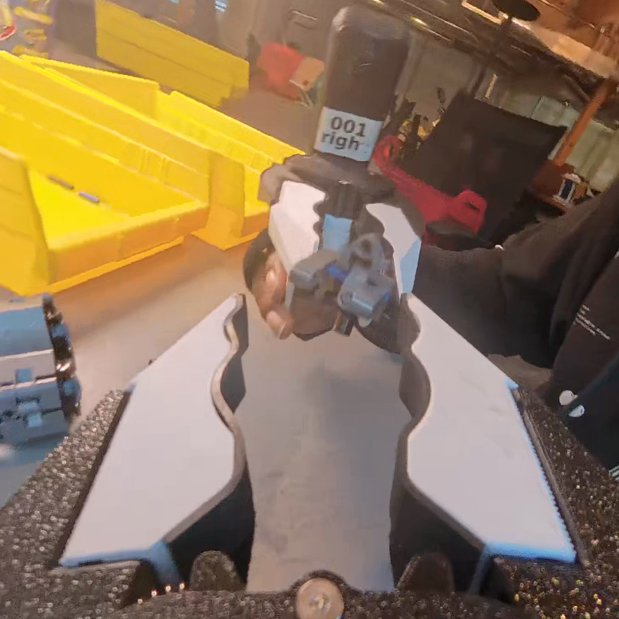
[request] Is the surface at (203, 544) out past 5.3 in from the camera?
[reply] no
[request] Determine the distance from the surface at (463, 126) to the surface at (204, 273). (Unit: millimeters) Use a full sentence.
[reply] The vector from the surface at (463, 126) to the surface at (204, 273) has a length of 1263 mm.
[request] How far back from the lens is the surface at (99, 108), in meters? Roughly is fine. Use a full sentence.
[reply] The surface at (99, 108) is at a depth of 0.45 m.
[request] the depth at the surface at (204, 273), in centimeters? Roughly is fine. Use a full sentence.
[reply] Relative to the camera, the surface at (204, 273) sits at a depth of 43 cm.
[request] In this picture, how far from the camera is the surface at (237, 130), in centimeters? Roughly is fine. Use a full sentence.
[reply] Relative to the camera, the surface at (237, 130) sits at a depth of 64 cm.
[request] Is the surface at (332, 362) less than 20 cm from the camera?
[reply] no
